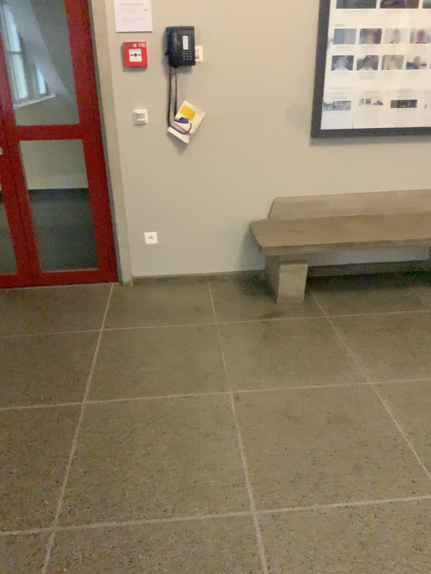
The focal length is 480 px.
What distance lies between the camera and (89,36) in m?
2.80

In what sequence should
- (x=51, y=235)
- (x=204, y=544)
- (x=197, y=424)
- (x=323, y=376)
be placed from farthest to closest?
(x=51, y=235), (x=323, y=376), (x=197, y=424), (x=204, y=544)

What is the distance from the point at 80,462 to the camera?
1896 millimetres

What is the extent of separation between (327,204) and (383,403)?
1.56m

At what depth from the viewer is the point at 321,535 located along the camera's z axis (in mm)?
1593

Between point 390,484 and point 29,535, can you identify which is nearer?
point 29,535

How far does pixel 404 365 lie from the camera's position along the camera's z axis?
2.43 m

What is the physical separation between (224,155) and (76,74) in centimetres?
103

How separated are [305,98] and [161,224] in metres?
1.24

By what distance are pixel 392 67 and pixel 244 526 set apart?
109 inches

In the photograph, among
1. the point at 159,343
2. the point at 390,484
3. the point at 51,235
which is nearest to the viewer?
the point at 390,484

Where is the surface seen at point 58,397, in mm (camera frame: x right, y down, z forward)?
(-744, 554, 2279)

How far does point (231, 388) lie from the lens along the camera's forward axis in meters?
2.33

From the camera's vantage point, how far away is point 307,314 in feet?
9.87

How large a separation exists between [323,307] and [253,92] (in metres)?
1.43

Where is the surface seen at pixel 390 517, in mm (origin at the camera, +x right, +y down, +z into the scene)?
(605, 817, 1645)

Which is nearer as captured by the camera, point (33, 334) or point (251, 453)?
point (251, 453)

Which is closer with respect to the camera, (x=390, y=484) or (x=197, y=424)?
(x=390, y=484)

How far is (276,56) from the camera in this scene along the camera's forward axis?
292cm

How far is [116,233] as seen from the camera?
10.9ft

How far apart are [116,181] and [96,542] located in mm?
2191

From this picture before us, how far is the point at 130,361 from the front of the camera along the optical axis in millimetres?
2553

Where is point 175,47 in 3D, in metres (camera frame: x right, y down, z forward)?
(-0.23, -1.36, 2.79)
